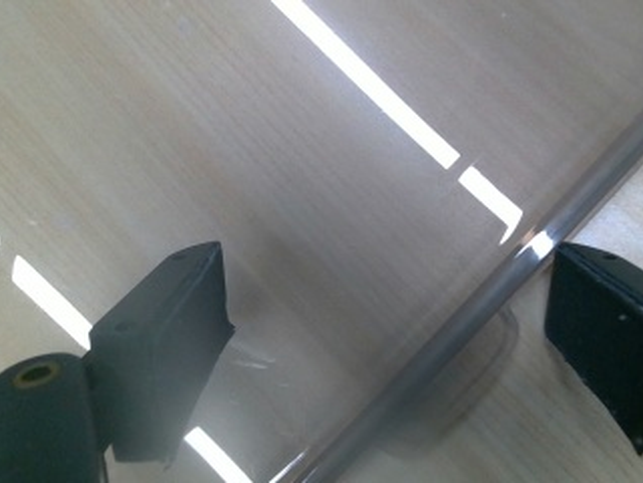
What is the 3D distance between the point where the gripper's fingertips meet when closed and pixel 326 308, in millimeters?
18

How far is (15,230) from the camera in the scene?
122 millimetres

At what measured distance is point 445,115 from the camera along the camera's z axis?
10.5 cm

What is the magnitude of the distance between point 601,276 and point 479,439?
54 millimetres

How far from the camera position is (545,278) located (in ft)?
0.335

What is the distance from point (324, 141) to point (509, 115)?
46mm

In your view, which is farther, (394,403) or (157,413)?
(394,403)

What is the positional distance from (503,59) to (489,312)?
0.062 metres

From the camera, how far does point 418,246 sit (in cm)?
10.7

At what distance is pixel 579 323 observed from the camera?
77 mm

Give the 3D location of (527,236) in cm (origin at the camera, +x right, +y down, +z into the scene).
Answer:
(5.0, -0.1, 10.3)

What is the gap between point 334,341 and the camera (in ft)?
0.360

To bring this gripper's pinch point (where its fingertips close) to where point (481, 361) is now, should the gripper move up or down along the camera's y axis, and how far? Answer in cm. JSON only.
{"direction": "down", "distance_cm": 2.3}

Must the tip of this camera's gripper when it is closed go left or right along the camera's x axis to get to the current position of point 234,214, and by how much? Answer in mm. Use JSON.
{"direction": "left", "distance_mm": 38}

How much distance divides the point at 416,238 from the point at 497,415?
0.155ft

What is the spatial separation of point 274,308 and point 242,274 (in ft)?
0.039

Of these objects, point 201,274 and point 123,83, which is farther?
point 123,83

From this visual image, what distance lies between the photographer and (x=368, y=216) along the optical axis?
4.26 inches

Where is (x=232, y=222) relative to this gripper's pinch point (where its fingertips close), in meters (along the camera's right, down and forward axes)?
(-0.038, -0.011, 0.002)

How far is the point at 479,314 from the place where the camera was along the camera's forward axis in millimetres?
104

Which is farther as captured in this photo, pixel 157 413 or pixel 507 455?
pixel 507 455

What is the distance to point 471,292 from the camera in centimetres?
10.5

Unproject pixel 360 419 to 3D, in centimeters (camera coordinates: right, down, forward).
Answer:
(1.0, 4.4, 10.9)

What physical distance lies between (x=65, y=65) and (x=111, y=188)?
3.6 centimetres

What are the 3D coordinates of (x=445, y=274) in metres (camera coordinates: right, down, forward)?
(0.030, 0.008, 0.106)
